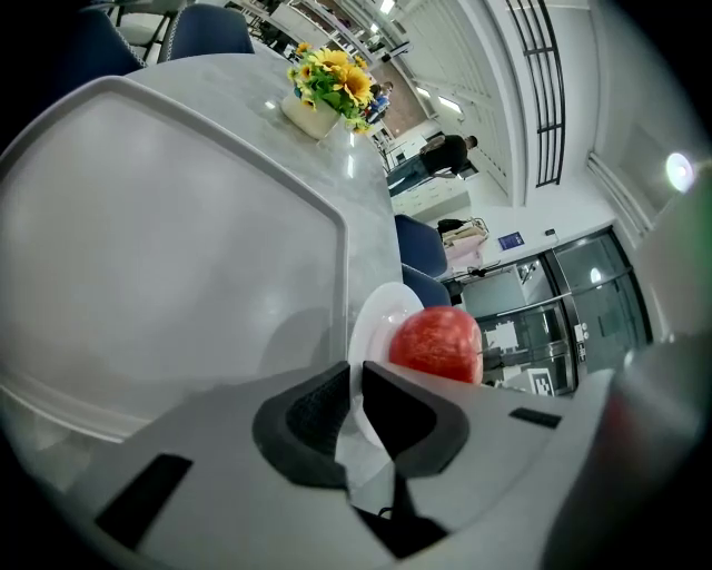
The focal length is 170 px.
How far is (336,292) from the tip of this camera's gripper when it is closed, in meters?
0.097

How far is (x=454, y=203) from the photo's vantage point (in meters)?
3.205

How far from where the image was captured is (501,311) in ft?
8.226

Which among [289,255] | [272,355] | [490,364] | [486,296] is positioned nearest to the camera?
[272,355]

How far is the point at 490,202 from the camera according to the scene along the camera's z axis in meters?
2.905

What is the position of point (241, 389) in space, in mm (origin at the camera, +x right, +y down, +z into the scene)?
(-83, 78, 98)

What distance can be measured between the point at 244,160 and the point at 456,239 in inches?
129.28

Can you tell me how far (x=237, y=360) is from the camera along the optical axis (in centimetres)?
10.3

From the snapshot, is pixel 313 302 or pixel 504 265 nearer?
pixel 313 302

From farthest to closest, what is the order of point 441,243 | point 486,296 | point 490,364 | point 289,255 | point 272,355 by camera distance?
point 486,296
point 490,364
point 441,243
point 289,255
point 272,355

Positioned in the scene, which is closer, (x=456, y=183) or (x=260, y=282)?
(x=260, y=282)

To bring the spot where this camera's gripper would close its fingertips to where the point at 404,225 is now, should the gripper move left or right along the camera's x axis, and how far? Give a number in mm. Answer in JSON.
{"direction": "right", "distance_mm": 246}

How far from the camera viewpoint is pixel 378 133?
205.93 inches

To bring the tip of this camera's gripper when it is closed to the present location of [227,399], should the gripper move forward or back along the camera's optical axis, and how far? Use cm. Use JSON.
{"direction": "back", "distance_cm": 2.3}

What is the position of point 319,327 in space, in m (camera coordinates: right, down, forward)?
(-0.036, 0.046, 0.168)

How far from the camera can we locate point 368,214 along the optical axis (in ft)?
1.258

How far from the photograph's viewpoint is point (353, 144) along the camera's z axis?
0.480m

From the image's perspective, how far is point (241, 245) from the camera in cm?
12.8

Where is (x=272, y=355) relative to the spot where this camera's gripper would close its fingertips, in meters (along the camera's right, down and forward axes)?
(-0.076, 0.006, 0.014)

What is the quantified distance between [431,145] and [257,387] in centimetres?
284.0

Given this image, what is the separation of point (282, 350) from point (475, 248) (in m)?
3.545

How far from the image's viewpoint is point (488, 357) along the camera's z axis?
7.968ft

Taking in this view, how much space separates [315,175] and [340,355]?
0.932ft

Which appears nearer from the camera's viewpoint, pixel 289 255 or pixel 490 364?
pixel 289 255

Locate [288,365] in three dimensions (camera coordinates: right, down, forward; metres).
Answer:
(-0.057, 0.072, 0.132)

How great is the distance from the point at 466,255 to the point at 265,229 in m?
3.542

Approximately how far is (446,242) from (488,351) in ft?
7.113
